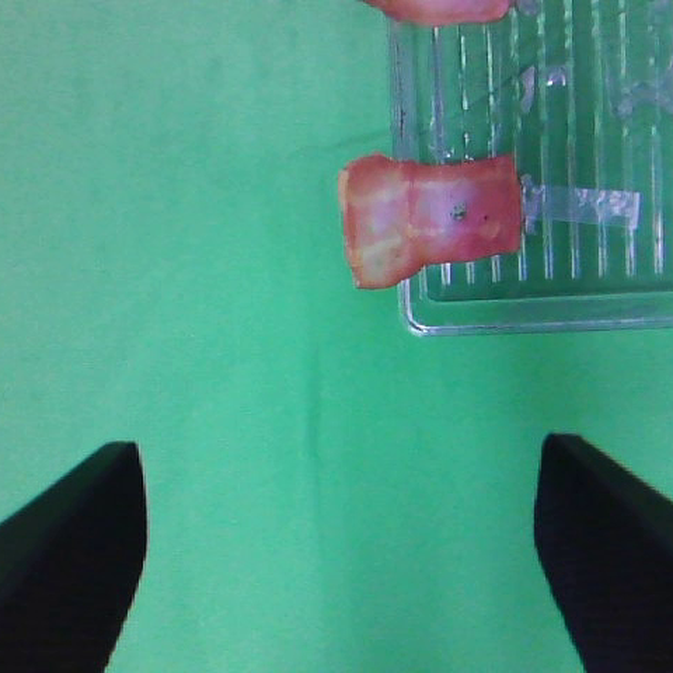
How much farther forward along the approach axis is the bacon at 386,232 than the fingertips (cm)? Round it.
13

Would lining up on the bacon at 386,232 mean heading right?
yes

